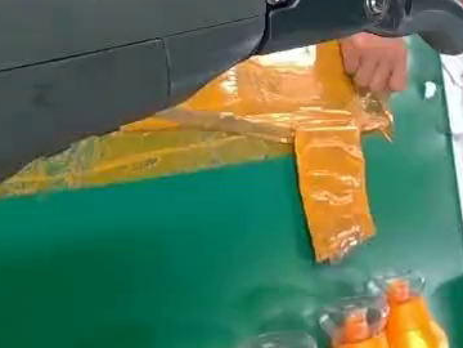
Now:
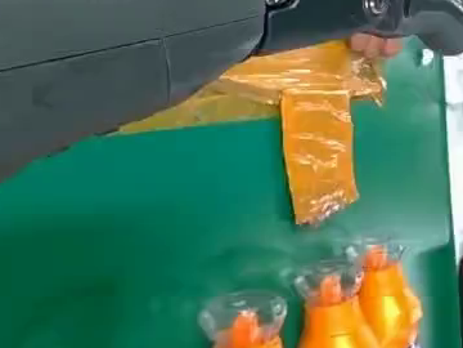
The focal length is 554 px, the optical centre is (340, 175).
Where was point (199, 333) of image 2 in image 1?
out of view
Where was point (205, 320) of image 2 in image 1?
out of view
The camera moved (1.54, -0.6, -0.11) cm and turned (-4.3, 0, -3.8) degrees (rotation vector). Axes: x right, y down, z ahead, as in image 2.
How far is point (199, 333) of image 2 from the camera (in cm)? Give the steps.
In image 1: out of view, so can't triangulate
Depth ≈ 41.0 cm
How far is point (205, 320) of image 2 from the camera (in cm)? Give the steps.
In image 1: out of view, so can't triangulate
Depth ≈ 40.0 cm
